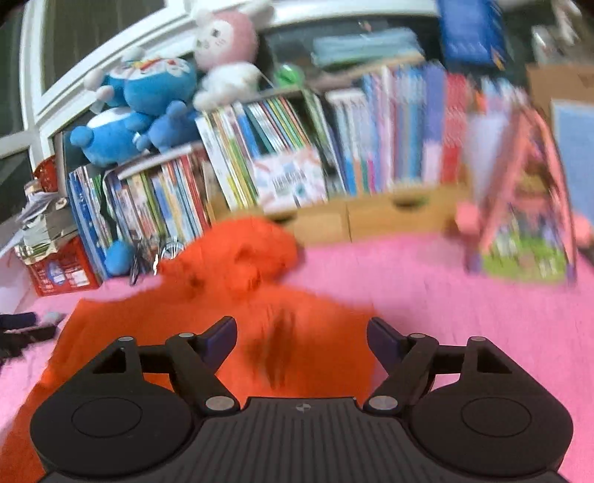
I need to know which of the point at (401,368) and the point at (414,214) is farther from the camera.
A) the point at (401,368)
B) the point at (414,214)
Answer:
B
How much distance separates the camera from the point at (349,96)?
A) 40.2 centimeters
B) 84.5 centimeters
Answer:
A
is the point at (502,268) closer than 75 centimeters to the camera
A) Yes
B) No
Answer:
A
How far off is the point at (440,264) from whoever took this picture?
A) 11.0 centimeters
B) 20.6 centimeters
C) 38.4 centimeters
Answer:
C
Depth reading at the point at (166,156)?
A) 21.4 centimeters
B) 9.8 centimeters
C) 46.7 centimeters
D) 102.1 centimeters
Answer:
C
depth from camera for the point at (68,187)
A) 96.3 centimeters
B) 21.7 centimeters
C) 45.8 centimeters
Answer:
C
